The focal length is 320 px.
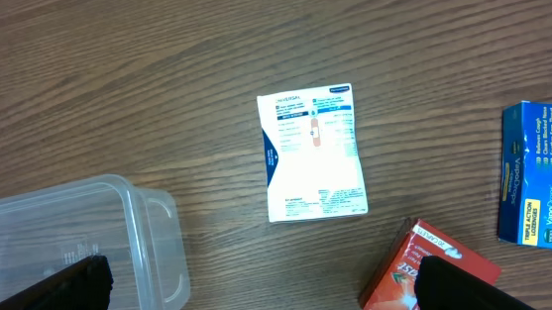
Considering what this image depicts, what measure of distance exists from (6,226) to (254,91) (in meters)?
0.305

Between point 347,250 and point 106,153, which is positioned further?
point 106,153

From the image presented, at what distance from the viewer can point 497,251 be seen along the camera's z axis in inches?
11.01

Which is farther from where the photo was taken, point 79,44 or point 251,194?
point 79,44

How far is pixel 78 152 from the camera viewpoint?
0.331 meters

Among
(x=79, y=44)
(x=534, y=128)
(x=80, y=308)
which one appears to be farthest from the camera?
(x=79, y=44)

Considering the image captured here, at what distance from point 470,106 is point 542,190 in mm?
87

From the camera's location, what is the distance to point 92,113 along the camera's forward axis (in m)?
0.334

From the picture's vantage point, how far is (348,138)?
10.32 inches

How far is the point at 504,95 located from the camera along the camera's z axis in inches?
11.58

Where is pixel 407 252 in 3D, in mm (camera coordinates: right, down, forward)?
(102, 75, 253)

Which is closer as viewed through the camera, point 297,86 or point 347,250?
point 347,250

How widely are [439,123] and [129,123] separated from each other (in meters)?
0.303

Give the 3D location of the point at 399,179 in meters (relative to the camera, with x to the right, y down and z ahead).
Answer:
(0.111, 0.022, 0.295)

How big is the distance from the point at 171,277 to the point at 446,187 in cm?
25.5

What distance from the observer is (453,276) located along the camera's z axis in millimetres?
80

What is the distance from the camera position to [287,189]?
10.49 inches

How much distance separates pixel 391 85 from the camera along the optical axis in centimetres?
30.5

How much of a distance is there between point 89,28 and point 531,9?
441 millimetres

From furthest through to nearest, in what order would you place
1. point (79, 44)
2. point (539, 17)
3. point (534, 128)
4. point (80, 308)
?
point (79, 44) > point (539, 17) > point (534, 128) > point (80, 308)

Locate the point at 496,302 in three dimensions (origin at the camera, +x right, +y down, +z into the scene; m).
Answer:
(0.045, 0.030, 0.068)

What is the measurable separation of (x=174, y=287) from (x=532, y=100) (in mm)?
354

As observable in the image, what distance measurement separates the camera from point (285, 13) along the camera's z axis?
1.064 ft
